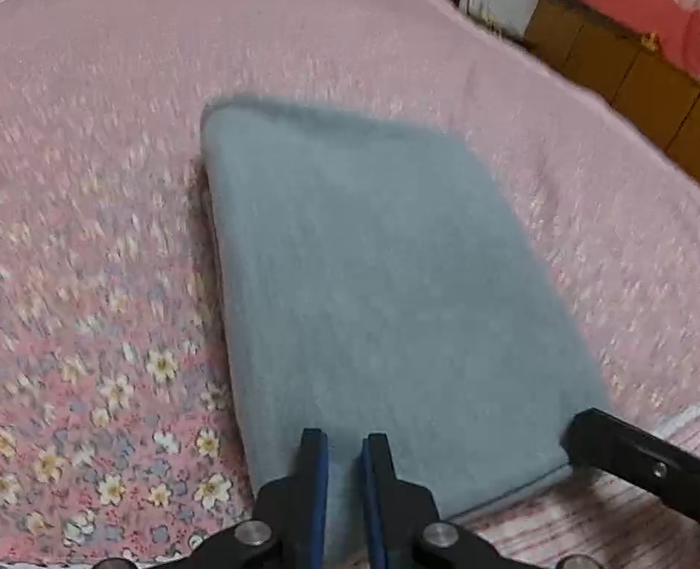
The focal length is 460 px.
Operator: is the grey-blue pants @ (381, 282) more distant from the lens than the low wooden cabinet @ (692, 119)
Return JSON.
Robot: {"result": false}
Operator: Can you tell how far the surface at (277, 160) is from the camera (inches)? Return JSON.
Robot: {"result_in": 8.2}
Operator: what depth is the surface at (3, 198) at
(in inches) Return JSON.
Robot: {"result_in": 7.0}
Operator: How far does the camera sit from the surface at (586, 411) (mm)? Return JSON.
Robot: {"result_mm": 157}
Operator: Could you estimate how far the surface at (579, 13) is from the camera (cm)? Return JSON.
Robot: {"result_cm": 177.4}
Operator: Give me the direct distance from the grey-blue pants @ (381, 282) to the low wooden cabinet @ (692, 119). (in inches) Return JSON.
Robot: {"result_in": 75.3}
